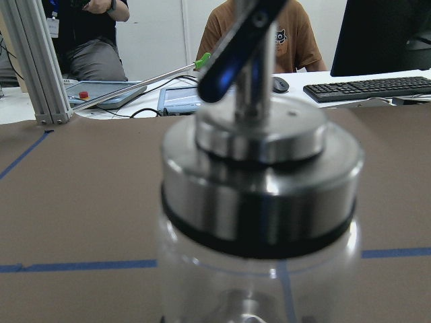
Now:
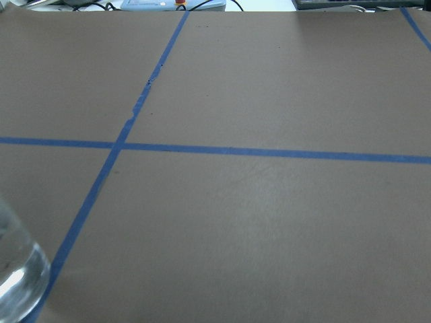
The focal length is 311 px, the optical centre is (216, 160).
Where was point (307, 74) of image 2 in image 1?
[405, 165]
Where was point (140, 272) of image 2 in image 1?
out of view
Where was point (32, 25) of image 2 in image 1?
[103, 133]
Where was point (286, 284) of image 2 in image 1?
out of view
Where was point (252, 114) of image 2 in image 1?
[388, 209]
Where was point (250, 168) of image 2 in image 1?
out of view
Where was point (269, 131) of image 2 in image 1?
[420, 227]
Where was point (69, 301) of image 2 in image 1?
out of view
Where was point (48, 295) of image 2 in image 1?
out of view
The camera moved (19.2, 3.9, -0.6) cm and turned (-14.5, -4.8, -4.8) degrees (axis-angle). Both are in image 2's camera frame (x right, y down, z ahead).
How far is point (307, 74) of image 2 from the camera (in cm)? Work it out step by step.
In image 1: (405, 165)
Lens distortion: small
Corrected for the turn = (405, 165) rotated by (14.5, 4.8, 4.8) degrees = (450, 101)
Shift in x = 450 - 307 = 143 px
Pixels from centre = 450 - 216 = 234 px
Depth = (focal length * move right - pixels from centre * move ahead) / shift = (311 * 19.2 - 234 * (-0.6)) / 143 = (5971.2 - (-140.4)) / 143 = 6111.6 / 143 = 42.7 cm
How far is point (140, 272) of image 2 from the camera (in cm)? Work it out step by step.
In image 1: out of view, so can't triangulate
Estimated depth ≈ 22.6 cm
